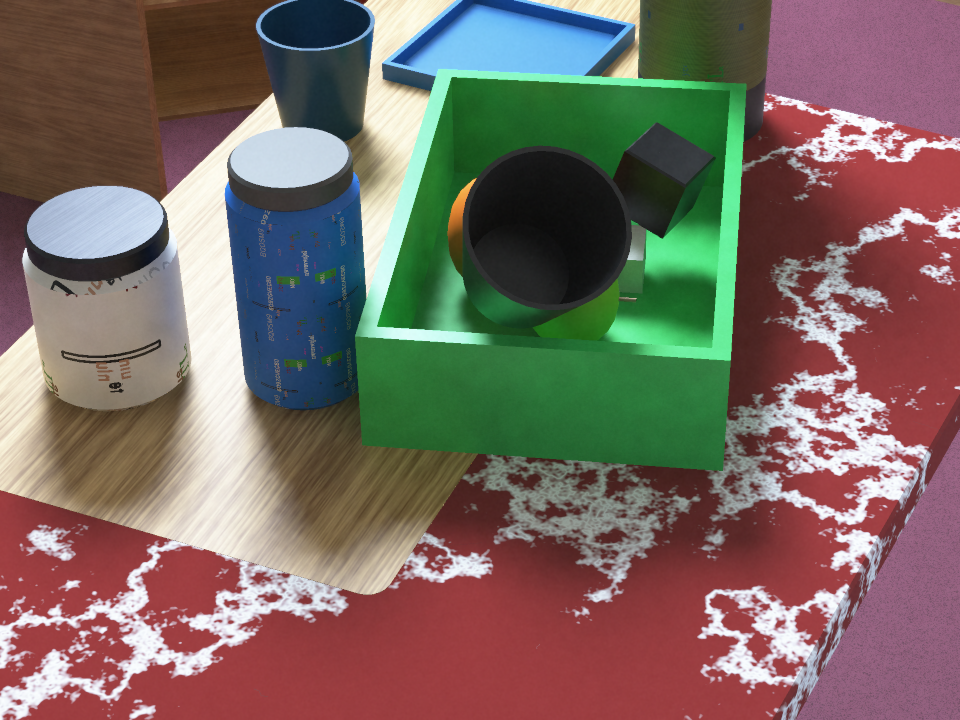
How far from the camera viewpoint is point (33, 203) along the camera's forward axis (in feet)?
8.684

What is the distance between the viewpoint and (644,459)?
1.105 m

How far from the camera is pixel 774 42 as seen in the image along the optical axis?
9.744ft

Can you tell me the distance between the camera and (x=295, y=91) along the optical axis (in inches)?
53.57

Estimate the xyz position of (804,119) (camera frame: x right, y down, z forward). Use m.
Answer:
(0.226, -0.168, 1.408)

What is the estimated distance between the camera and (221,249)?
50.72 inches

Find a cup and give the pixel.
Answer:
(542, 235)

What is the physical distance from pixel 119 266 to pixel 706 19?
44.3cm

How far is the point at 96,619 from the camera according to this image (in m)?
1.018

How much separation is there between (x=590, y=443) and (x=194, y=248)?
32.7 centimetres

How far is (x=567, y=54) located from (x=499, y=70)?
0.055 m

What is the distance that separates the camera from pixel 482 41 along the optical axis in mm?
1503

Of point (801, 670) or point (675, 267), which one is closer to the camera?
point (801, 670)

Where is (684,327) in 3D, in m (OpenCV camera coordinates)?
(0.122, -0.019, 1.206)

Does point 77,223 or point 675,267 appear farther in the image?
point 675,267

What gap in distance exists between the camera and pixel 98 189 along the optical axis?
45.24 inches

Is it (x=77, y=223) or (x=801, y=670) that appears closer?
(x=801, y=670)

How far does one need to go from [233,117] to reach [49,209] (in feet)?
5.608
